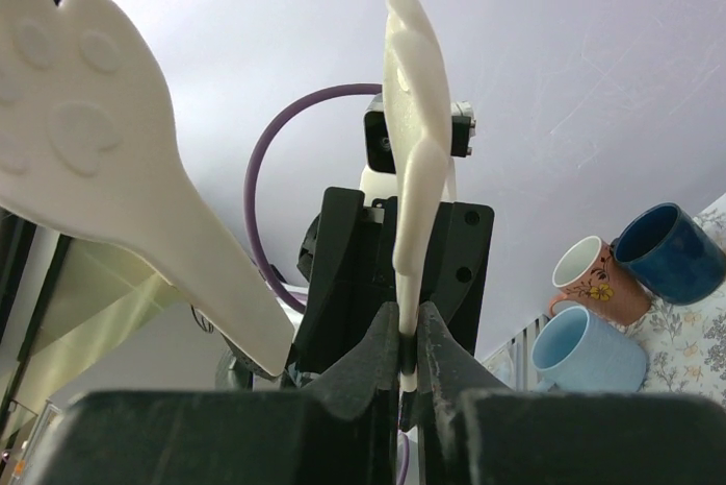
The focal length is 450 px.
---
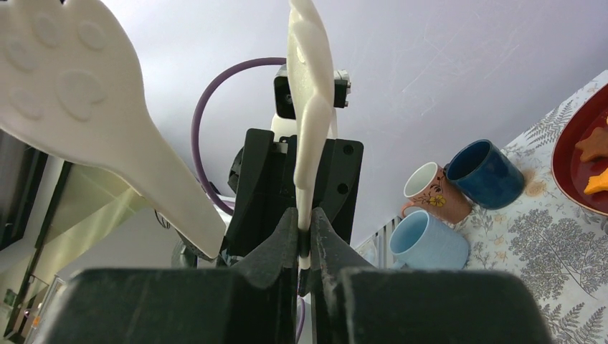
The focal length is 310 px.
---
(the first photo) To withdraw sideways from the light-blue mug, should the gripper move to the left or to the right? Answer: left
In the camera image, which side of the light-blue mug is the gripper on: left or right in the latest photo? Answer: left
